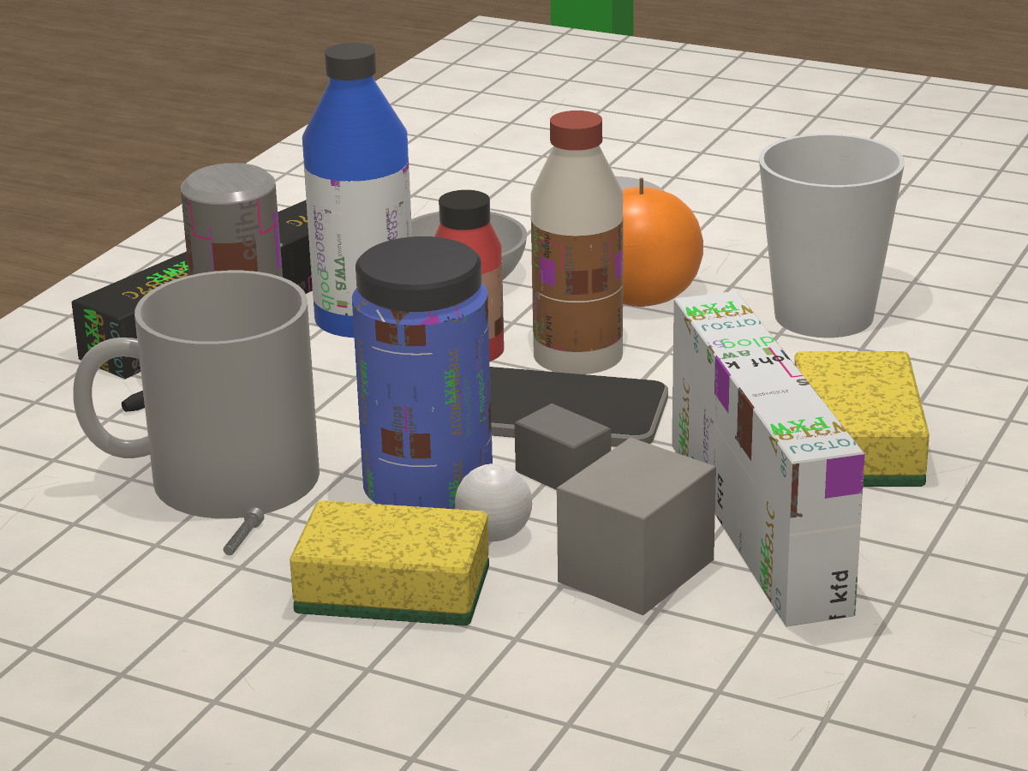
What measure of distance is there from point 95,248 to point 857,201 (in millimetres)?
2410

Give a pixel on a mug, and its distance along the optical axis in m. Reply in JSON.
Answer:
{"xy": [218, 393], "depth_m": 1.136}

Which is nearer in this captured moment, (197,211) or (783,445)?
(783,445)

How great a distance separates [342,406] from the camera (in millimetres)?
1281

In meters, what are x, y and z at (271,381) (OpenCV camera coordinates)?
(-0.125, -0.002, 1.144)

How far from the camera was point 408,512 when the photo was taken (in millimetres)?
1108

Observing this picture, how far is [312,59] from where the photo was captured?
4.336 metres

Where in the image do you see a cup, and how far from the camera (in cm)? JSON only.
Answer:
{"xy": [828, 229], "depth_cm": 130.4}

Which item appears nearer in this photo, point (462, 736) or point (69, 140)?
point (462, 736)

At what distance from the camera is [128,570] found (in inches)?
44.38

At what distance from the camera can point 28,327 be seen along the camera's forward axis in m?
1.383

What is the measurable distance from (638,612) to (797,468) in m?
0.114

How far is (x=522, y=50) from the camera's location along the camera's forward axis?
1.833 metres

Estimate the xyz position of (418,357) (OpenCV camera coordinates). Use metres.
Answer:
(-0.048, -0.014, 1.115)

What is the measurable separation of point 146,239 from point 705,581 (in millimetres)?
561

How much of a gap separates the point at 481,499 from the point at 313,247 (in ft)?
0.947

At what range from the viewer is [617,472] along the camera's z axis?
1.094 metres

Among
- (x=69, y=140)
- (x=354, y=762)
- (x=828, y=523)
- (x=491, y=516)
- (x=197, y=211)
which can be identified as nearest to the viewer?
(x=354, y=762)

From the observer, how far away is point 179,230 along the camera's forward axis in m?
1.514
